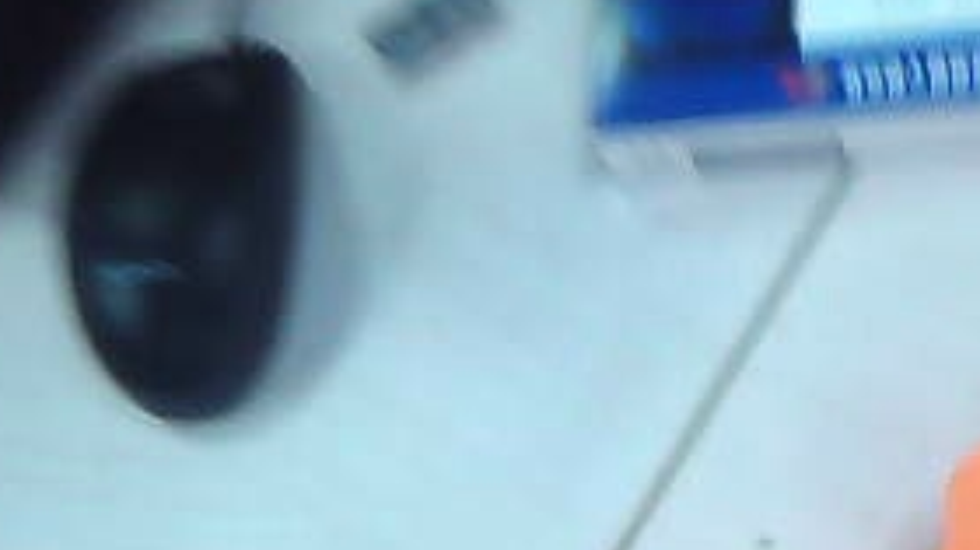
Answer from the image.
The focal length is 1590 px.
<question>Does the black mouse lie within pixel columns width / 2 to width?</question>
<answer>No.</answer>
<question>If the camera were level and pointing due north, would the black mouse be toward the west or east?</question>
<answer>West.</answer>
